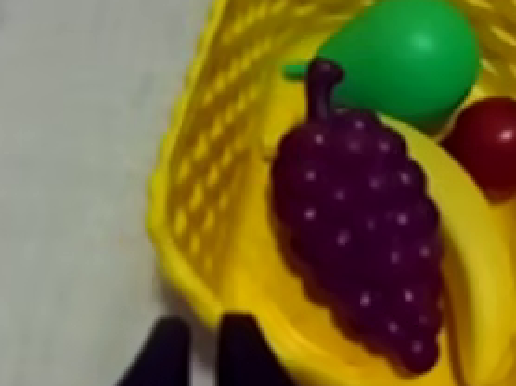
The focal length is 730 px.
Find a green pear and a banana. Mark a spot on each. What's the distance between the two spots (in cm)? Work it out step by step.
Green pear: pixel (407, 52), depth ≈ 31.0 cm
Banana: pixel (485, 273), depth ≈ 28.6 cm
Gap across the image ≈ 9.9 cm
Depth gap = 31.0 − 28.6 = 2.4 cm
Straight-line distance = √(gap across the image² + depth gap²) = √(9.9² + 2.4²) = 10.2 cm
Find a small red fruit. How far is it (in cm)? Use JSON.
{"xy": [496, 143], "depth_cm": 30.9}
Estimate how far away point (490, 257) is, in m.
0.29
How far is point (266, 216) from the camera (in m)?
0.32
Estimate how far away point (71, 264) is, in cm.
31.2
